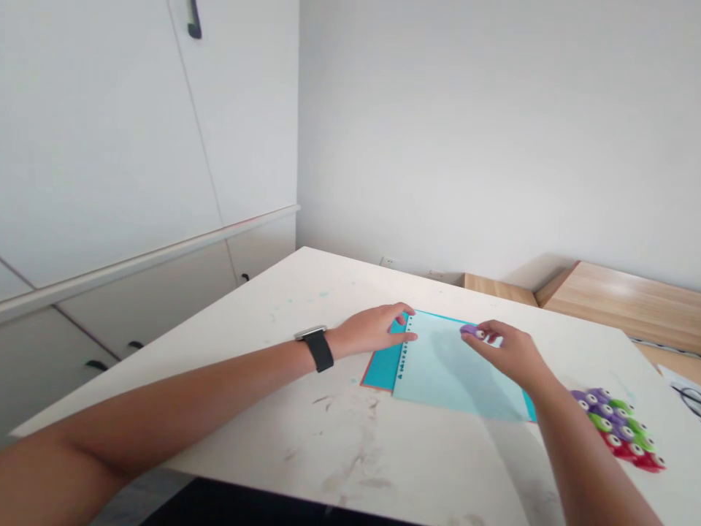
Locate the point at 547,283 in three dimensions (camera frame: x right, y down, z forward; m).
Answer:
(1.021, 0.150, 0.968)

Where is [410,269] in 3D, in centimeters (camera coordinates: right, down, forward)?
(32.8, 4.6, 122.8)

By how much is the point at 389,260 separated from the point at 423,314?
0.758 m

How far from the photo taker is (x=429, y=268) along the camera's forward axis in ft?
3.929

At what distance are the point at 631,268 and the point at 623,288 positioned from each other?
5.64 inches

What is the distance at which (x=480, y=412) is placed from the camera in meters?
0.320

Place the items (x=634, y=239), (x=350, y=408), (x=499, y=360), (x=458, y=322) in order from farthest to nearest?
(x=634, y=239)
(x=458, y=322)
(x=350, y=408)
(x=499, y=360)

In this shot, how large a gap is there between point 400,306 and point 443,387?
0.186 meters

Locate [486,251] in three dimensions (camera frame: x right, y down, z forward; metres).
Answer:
(0.668, -0.077, 1.005)

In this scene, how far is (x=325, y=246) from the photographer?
1.288 m

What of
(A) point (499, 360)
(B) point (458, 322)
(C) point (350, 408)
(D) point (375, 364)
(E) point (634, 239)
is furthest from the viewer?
(E) point (634, 239)

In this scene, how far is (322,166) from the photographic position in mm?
1088

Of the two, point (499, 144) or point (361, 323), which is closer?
point (361, 323)

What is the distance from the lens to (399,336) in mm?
382

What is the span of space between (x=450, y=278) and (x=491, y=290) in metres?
0.234

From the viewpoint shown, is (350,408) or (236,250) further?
(236,250)

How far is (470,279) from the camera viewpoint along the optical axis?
3.606 feet

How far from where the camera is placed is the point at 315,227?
1.224m

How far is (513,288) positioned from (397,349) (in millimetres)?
1035

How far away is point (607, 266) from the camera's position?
74.7 cm

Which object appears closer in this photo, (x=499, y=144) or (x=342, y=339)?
(x=342, y=339)

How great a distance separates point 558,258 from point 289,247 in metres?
1.289

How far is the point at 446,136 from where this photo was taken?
89.7 cm
